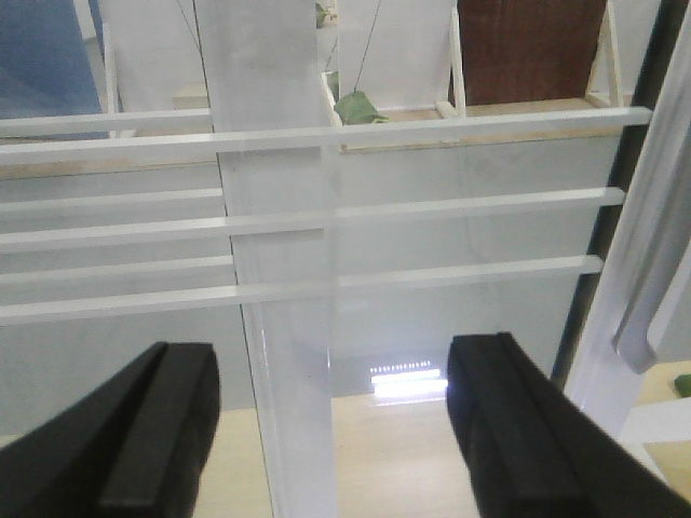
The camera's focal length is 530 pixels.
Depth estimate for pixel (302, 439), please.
Somewhere near 21.2 inches.
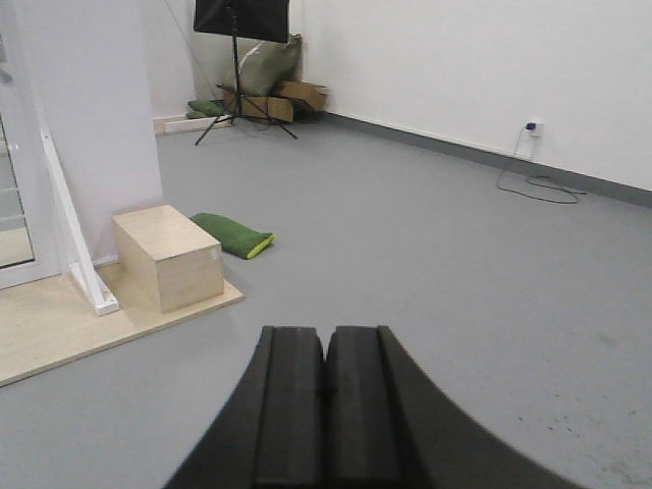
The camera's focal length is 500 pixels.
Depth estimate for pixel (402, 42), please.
Somewhere near 152.0 inches.
